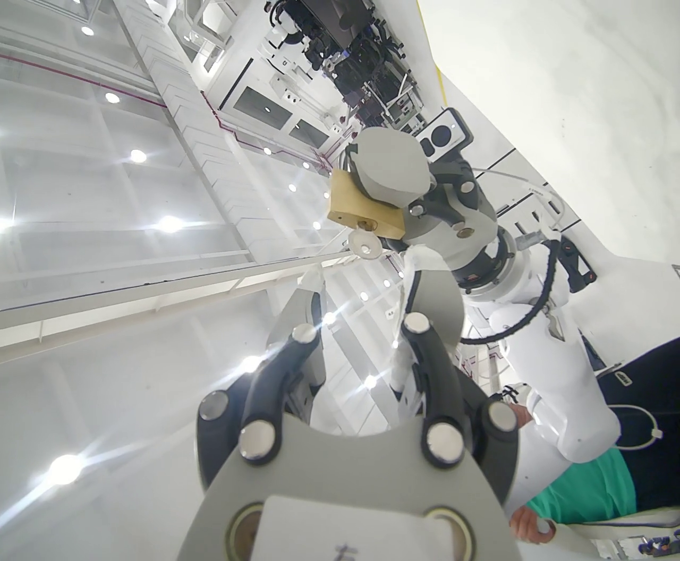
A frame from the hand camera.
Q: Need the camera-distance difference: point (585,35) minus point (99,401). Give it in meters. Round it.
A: -1.8 metres
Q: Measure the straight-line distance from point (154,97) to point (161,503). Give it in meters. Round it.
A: 6.0 metres
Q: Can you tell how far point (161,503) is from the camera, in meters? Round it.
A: 1.9 metres
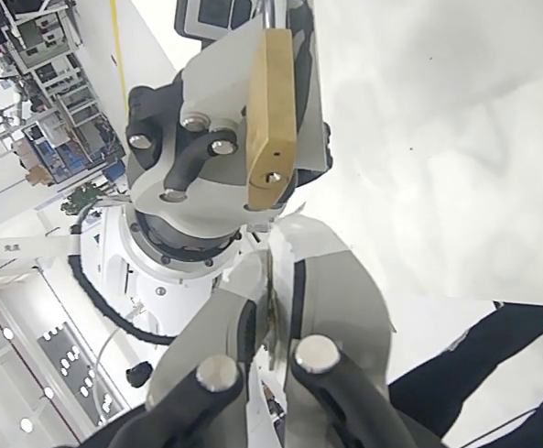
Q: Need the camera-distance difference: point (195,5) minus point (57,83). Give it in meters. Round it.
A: -5.6 metres
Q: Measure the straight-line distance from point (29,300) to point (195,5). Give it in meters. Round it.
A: 7.1 metres
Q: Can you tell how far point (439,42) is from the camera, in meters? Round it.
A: 0.3 metres
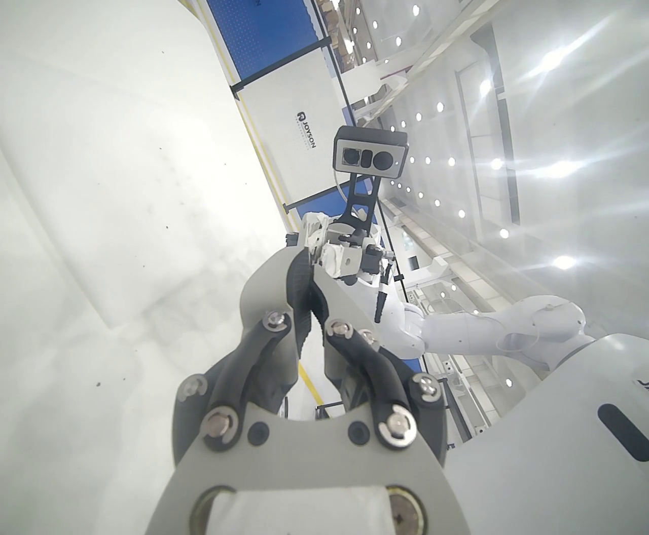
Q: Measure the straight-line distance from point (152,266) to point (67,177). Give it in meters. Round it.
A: 0.1 metres
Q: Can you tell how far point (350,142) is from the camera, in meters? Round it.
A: 0.2 metres
